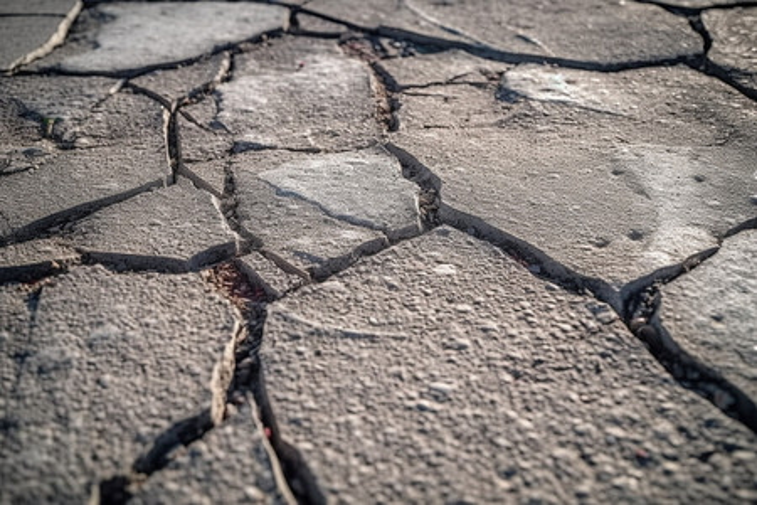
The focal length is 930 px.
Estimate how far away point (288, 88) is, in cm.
134.9
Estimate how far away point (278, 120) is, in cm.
127.1
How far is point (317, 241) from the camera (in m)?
1.057
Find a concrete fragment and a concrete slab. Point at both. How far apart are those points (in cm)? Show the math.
Concrete fragment: pixel (323, 204), depth ≈ 110.7 cm
Concrete slab: pixel (157, 231), depth ≈ 107.2 cm
Offset across the image ≈ 19.2 cm
Depth offset = 110.7 - 107.2 = 3.5 cm
Total distance = √(offset across the image² + depth offset²) = √(19.2² + 3.5²) = 19.5 cm
